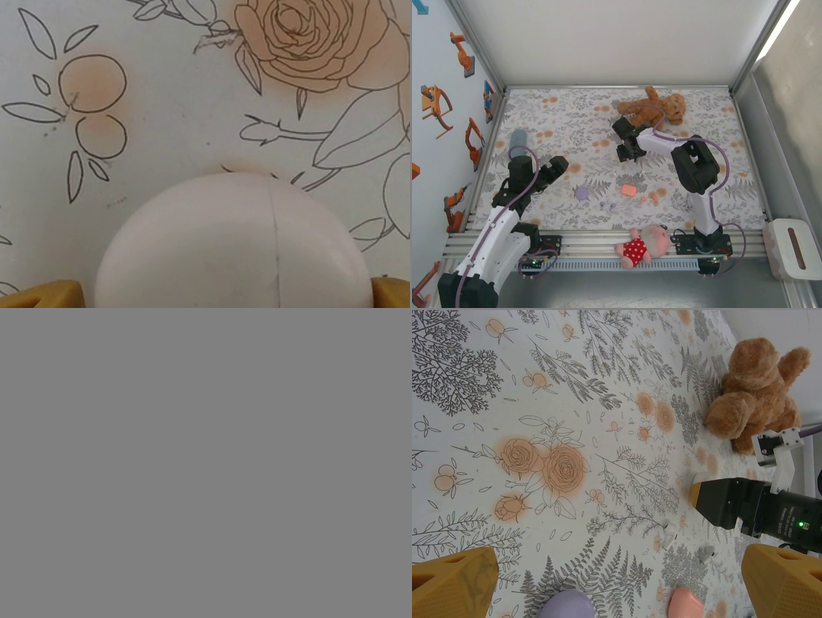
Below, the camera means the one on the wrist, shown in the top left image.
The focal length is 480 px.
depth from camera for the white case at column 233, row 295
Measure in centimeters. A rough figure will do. Maybe 8 cm.
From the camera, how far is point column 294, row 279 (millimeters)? That's 78 mm.
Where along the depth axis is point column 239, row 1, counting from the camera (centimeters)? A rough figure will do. Approximately 9 cm.
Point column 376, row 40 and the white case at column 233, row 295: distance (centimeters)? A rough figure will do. 5 cm or so.
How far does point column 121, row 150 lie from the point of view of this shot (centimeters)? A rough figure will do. That's 9 cm.
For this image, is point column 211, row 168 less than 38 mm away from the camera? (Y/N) N
